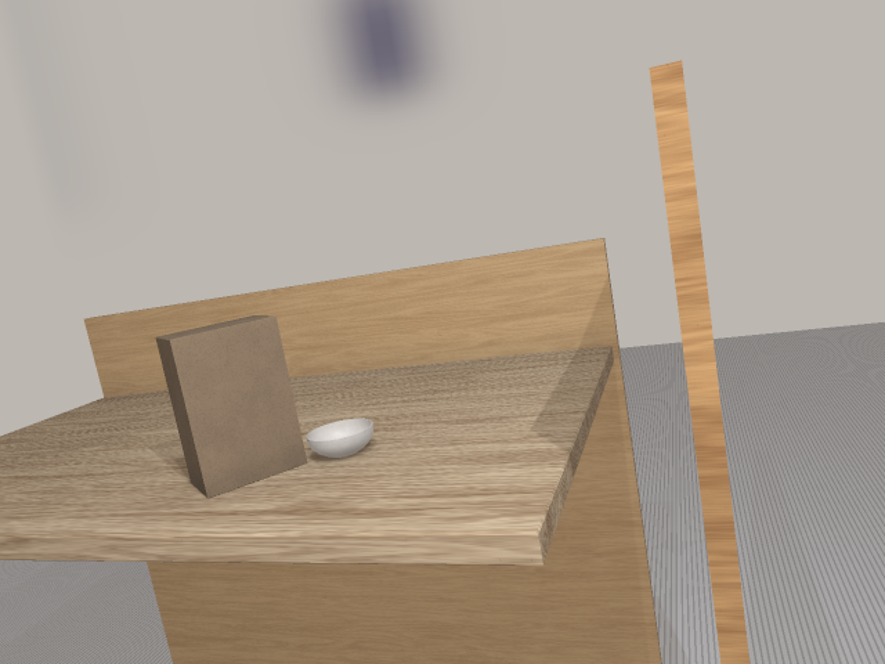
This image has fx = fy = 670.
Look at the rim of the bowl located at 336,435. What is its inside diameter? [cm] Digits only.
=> 7.9
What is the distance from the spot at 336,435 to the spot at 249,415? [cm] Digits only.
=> 12.9
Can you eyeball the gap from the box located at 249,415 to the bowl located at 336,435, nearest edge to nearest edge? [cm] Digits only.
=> 0.5
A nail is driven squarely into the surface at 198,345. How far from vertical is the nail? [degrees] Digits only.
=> 90
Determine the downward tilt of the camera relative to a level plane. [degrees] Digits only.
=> 9
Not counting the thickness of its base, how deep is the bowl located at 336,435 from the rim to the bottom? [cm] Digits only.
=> 2.6
